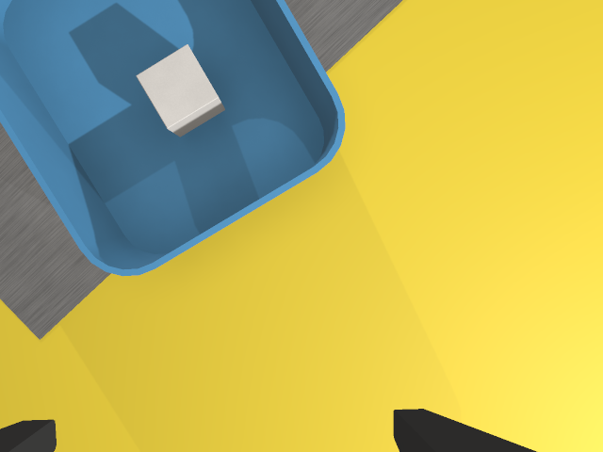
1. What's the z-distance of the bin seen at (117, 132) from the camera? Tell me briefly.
About 30.6 centimeters from the camera.
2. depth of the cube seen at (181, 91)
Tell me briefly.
About 26.9 centimeters.
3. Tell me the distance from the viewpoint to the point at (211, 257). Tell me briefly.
32.1 centimeters, roughly.
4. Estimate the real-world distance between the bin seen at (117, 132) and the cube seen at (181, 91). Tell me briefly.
approx 7.3 centimeters
